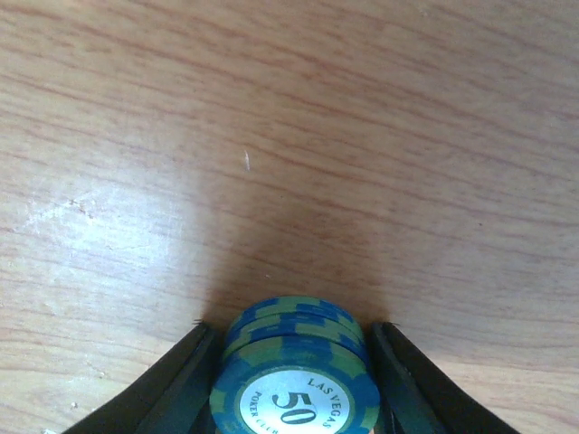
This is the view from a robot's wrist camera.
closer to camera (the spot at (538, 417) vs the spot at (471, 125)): the spot at (471, 125)
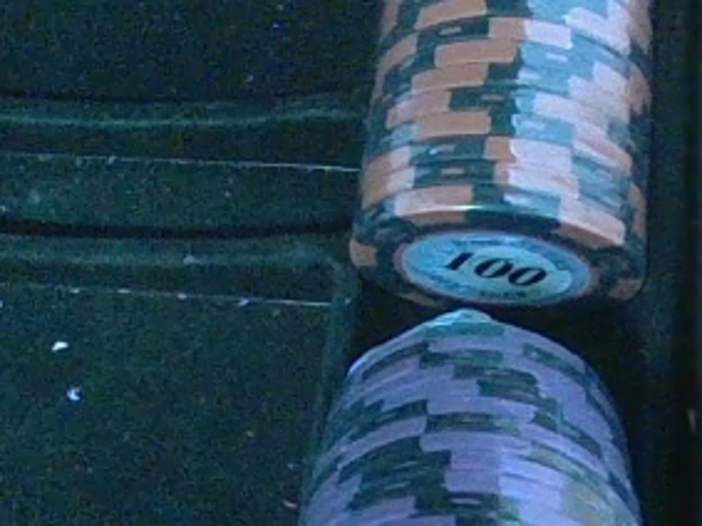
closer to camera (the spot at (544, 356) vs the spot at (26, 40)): the spot at (544, 356)
